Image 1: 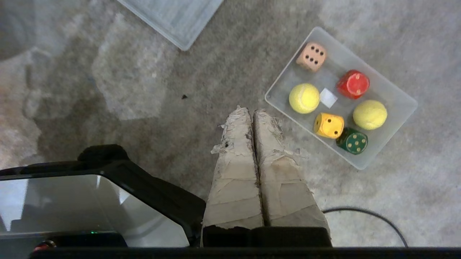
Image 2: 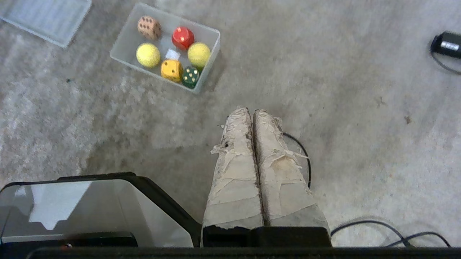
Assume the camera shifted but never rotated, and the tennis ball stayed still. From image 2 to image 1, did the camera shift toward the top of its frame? Yes
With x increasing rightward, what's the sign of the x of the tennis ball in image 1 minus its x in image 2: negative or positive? Positive
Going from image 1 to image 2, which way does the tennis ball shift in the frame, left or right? Left
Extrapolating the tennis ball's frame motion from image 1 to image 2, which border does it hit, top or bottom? Top
